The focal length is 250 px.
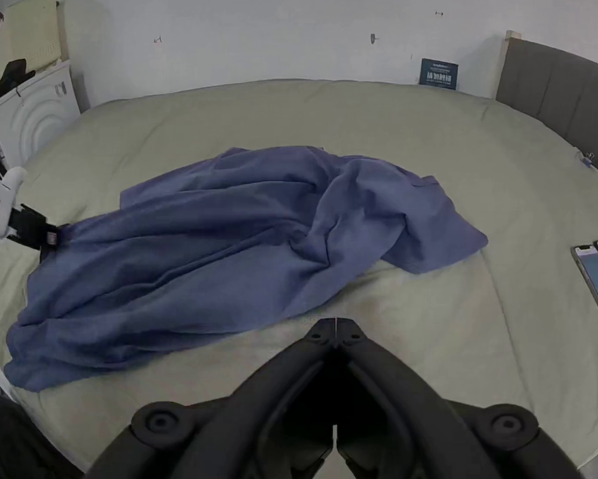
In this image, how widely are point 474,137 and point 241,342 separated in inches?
23.09

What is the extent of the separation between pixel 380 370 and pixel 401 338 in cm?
14.6

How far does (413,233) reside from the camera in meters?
0.227

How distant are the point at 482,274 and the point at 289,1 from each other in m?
1.082

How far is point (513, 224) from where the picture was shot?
0.855 feet

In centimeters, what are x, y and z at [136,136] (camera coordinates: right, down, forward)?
(-43.8, -25.1, 54.3)

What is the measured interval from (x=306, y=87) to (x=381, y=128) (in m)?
0.420

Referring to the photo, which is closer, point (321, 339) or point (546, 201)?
point (321, 339)

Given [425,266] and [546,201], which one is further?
[546,201]

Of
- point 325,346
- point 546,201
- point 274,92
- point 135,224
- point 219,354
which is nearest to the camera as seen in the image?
point 325,346

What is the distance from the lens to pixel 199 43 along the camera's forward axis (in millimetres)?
818

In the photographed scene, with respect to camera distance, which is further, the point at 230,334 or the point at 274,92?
the point at 274,92

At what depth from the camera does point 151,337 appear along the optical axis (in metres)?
0.189

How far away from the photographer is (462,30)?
0.621m

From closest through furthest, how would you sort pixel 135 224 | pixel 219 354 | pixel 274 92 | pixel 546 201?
pixel 219 354 < pixel 135 224 < pixel 546 201 < pixel 274 92

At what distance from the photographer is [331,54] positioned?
816 millimetres

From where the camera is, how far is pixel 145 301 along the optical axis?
0.189 metres

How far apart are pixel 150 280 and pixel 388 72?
1079 millimetres

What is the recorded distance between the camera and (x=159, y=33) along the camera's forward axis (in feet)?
2.551

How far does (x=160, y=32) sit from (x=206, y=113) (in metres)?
0.717

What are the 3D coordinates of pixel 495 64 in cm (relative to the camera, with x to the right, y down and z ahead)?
(84.1, -75.9, 67.4)

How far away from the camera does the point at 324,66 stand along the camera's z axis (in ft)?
2.811

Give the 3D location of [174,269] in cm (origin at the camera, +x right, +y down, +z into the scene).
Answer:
(-11.2, 2.8, 21.1)
